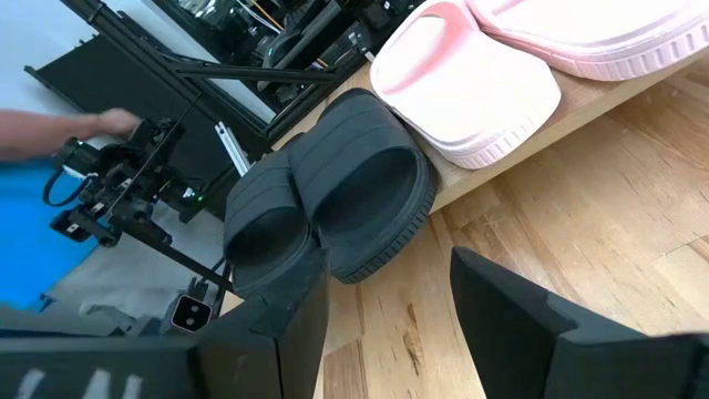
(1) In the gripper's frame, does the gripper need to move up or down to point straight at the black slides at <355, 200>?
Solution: down
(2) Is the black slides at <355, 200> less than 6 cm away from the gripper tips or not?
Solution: no
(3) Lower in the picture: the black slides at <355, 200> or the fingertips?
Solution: the fingertips
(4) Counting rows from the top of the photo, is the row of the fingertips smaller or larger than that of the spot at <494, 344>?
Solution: smaller
